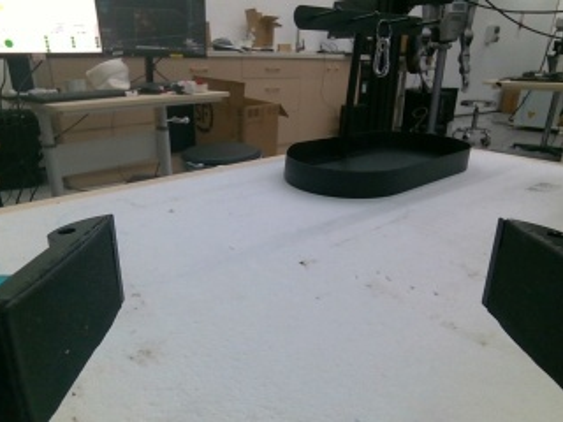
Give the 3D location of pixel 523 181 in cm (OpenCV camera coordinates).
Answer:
(29.4, -3.5, 47.7)

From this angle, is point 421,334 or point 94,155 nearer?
point 421,334

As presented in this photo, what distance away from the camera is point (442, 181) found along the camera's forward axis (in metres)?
0.468

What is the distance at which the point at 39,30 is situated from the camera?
1428 millimetres

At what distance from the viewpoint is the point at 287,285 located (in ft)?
0.813

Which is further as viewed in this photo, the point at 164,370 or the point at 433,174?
the point at 433,174

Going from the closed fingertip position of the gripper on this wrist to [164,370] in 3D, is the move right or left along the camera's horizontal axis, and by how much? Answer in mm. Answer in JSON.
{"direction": "left", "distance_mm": 59}

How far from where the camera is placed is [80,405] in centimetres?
15.6

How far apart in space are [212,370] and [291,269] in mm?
103

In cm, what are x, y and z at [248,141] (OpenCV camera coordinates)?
(-20.8, -43.8, 240.7)

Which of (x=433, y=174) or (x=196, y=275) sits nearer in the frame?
(x=196, y=275)

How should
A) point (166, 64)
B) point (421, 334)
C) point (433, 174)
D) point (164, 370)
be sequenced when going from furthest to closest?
point (166, 64) → point (433, 174) → point (421, 334) → point (164, 370)

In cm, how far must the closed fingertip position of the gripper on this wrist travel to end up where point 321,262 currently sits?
16.8

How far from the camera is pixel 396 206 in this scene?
38.9cm

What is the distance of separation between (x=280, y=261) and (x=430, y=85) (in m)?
3.951

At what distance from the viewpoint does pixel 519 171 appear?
0.522 metres

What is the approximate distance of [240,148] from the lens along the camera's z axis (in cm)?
148.1

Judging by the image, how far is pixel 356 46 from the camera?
505mm

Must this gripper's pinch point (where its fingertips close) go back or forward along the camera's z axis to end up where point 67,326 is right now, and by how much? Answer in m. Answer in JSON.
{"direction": "back", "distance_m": 0.044}

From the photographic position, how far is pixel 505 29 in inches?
159.84

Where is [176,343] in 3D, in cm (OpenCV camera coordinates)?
(-5.4, 6.8, 19.3)

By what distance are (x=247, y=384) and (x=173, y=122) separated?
2388 millimetres

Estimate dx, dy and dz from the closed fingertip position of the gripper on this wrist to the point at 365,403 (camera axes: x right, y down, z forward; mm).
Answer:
(31, 75, 50)

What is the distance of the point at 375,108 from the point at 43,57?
4.471 feet

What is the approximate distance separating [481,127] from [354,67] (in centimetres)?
397.4

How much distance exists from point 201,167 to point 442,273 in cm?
115.4

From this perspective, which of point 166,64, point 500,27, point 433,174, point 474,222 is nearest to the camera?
point 474,222
